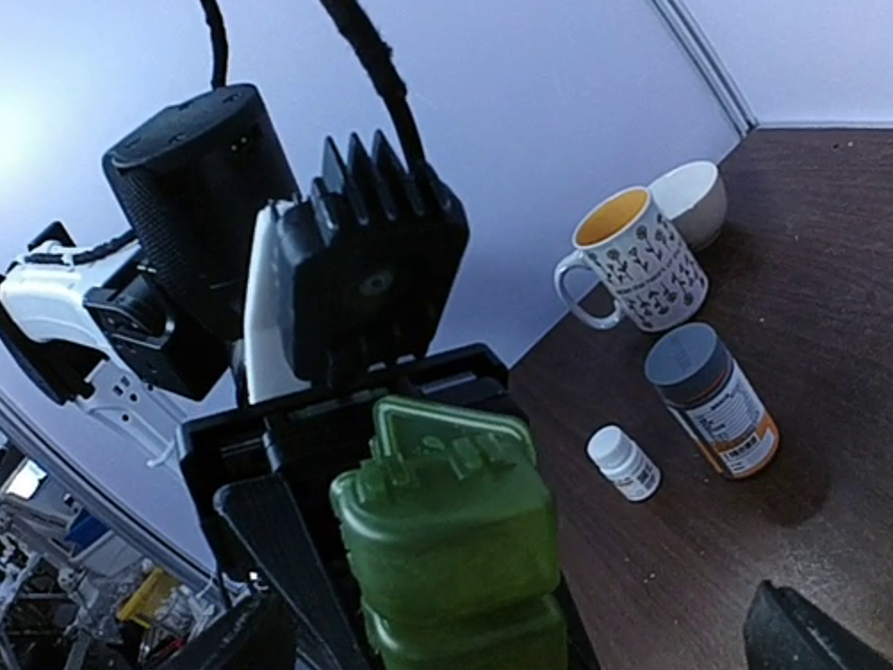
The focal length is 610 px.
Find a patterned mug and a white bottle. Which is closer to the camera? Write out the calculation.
Patterned mug: pixel (626, 241), depth ≈ 52.1 cm
White bottle: pixel (614, 451), depth ≈ 41.7 cm
Compare the depths: 41.7 < 52.1
Closer: white bottle
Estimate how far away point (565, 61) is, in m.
0.732
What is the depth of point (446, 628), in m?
0.101
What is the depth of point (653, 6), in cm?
75.2
